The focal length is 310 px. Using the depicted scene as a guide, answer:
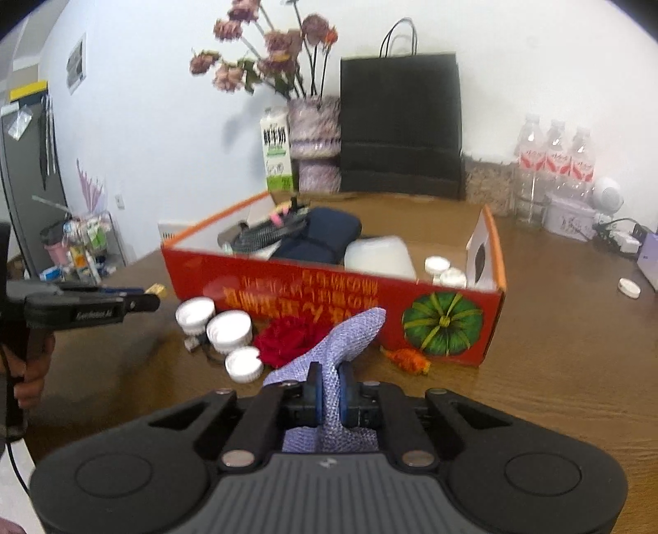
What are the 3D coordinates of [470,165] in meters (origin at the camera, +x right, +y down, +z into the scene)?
(0.271, -0.256, 0.513)

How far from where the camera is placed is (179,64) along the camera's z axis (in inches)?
30.27

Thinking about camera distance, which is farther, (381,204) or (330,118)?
(330,118)

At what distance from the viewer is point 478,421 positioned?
2.87 inches

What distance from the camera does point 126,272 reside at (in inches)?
16.95

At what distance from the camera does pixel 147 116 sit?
0.957 metres

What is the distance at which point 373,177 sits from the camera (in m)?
0.617

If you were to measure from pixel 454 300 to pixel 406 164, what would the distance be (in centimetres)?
46.9

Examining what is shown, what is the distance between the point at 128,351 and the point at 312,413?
0.270 m

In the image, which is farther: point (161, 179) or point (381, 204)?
point (161, 179)

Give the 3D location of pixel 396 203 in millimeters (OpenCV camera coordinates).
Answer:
(90, -128, 401)

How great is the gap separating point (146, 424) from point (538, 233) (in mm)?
607

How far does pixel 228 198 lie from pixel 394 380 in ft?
3.151

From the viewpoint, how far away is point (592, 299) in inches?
11.05

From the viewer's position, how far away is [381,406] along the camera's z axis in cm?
8.4

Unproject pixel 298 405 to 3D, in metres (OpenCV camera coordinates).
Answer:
(-0.010, 0.033, 0.090)

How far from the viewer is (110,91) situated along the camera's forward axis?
96.4cm

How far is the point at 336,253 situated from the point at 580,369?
271 mm

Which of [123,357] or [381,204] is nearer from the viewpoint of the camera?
[123,357]

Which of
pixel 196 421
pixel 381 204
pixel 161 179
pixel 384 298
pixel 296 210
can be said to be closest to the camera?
pixel 196 421

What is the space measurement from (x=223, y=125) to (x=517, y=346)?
100.1 cm

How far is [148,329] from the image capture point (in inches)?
11.59

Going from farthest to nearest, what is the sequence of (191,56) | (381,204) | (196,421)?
1. (191,56)
2. (381,204)
3. (196,421)
